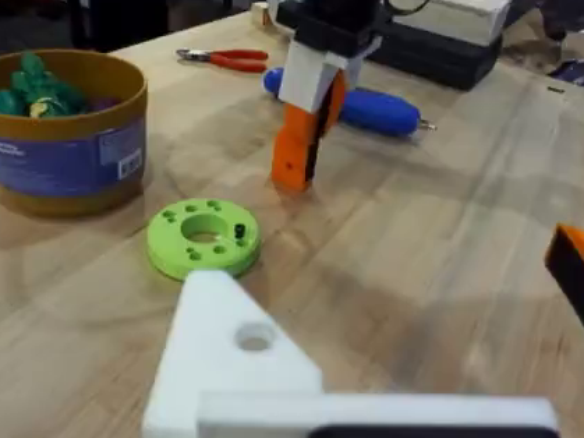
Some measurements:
The point at (187,186) is at a depth of forty-nine centimetres.
The direct distance between the point at (473,180) and the point at (187,186) works out to thirty-one centimetres.
Between the point at (331,38) and the point at (155,437), the distance is thirty-two centimetres.
The distance between the lens and the point at (331,38) is thirty-seven centimetres.
In the comparison between the point at (421,197) and the point at (513,134), the closer to the camera is the point at (421,197).
